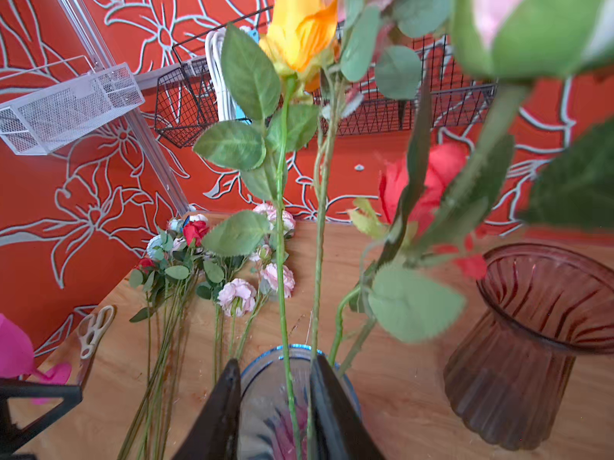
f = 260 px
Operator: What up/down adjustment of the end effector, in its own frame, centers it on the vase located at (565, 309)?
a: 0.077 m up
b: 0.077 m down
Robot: b
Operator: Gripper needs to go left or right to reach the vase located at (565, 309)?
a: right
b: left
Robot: a
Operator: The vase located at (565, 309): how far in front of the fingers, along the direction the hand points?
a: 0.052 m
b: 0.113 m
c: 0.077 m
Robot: b
